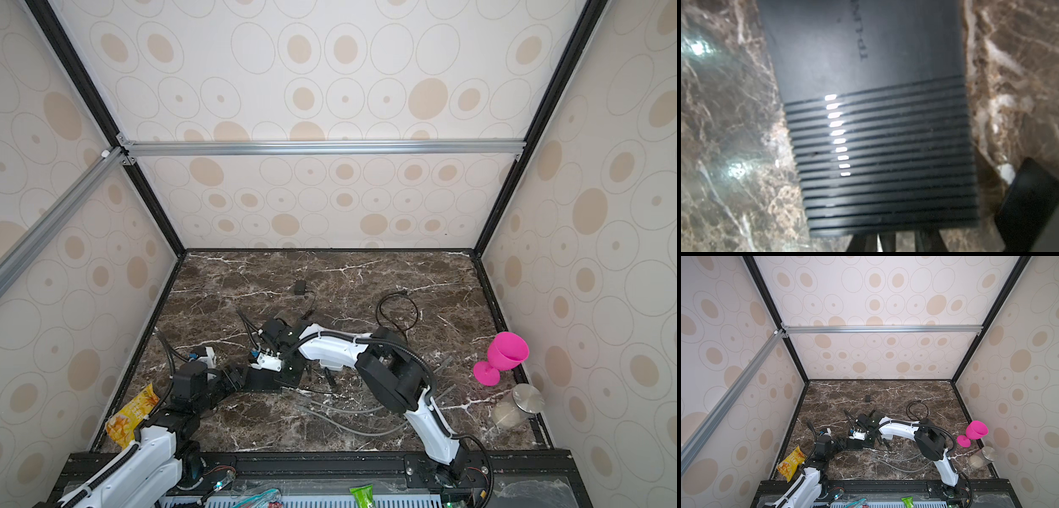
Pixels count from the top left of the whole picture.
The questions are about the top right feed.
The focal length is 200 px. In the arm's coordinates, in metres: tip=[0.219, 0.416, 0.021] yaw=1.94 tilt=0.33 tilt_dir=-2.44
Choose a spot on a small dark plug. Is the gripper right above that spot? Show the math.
Small dark plug: pixel (888, 249)
Going straight down, the gripper lands at: (894, 216)
Gap right in the picture ≈ -0.001 m
Gap up in the picture ≈ -0.006 m
Picture right, in the arm's axes = (cos(yaw), sin(yaw)) = (cos(1.94), sin(1.94)) = (-0.361, 0.933)
Picture up, in the arm's axes = (-sin(yaw), cos(yaw)) = (-0.933, -0.361)
Move = gap right × picture right + gap up × picture up = -0.001 × (-0.361, 0.933) + (-0.006) × (-0.933, -0.361) = (0.006, 0.001) m
Target = tip + move = (0.219, 0.416) + (0.006, 0.001) = (0.225, 0.417) m
Distance to move = √(0.006² + 0.001²) = 0.006 m
Lined up (within 0.02 m)? 0.006 < 0.02, so yes
